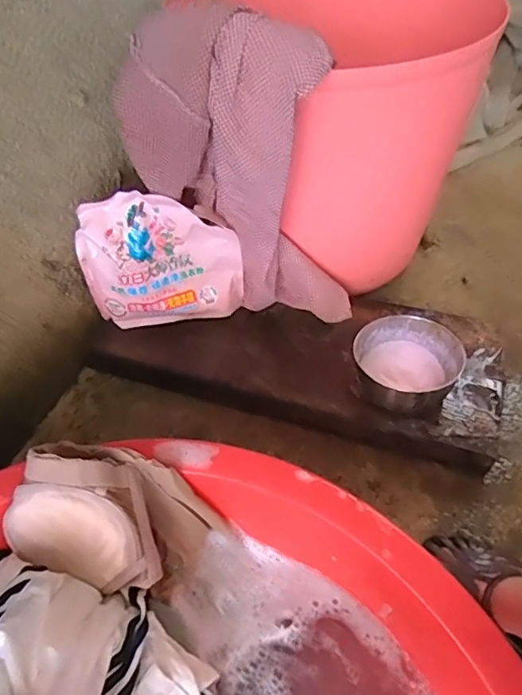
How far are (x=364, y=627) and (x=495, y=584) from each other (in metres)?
0.16

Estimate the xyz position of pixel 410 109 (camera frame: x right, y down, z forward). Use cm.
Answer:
(18.7, -29.7, 66.7)

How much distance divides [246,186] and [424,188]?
0.32 m

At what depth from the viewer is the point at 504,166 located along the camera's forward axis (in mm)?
1157

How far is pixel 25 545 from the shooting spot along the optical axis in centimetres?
50.7

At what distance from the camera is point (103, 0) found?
0.67 meters

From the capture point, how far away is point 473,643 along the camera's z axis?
431 millimetres

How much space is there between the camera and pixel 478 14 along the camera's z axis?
2.696 feet

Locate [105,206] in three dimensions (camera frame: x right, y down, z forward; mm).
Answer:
(-201, -183, 692)

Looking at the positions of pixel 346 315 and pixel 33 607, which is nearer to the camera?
pixel 33 607

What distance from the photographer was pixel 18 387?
709mm

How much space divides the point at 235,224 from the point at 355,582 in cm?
44.2

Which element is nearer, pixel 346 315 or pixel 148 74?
pixel 148 74

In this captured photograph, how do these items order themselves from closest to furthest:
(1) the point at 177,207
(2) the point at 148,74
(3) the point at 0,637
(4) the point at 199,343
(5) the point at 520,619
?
(3) the point at 0,637 < (5) the point at 520,619 < (2) the point at 148,74 < (1) the point at 177,207 < (4) the point at 199,343

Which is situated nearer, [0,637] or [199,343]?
[0,637]

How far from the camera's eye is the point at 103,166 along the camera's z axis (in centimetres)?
76.2

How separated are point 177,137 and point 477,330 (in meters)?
0.50

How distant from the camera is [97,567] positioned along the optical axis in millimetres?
497

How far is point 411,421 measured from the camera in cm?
69.0

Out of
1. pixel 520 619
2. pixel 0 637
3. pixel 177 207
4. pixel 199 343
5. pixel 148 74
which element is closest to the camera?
pixel 0 637

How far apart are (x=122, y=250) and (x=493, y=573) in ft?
1.94

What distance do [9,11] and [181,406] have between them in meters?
0.51

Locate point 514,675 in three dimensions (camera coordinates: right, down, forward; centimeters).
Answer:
(19.7, 25.5, 41.6)
